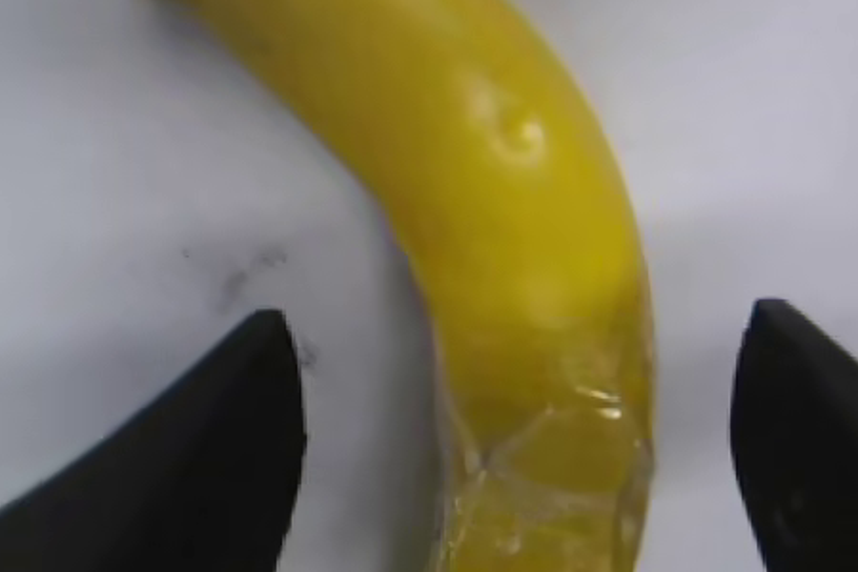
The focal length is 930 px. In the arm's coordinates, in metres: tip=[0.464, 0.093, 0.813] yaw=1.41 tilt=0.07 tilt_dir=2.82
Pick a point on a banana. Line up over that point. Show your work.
Banana: at (494, 246)
Where the gripper would land: (525, 386)
Error right in the picture ≈ -0.003 m
Error up in the picture ≈ 0.024 m
Picture right, in the arm's axes = (cos(yaw), sin(yaw)) = (cos(1.41), sin(1.41)) = (0.160, 0.987)
Picture up, in the arm's axes = (-sin(yaw), cos(yaw)) = (-0.987, 0.160)
Move = error right × picture right + error up × picture up = -0.003 × (0.160, 0.987) + 0.024 × (-0.987, 0.160) = (-0.024, 0.001) m
Target = tip + move = (0.464, 0.093) + (-0.024, 0.001) = (0.440, 0.094) m
Distance to move = √((-0.024)² + 0.001²) = 0.024 m
Lined up to begin with (within 0.02 m)? 0.024 ≥ 0.02, so no
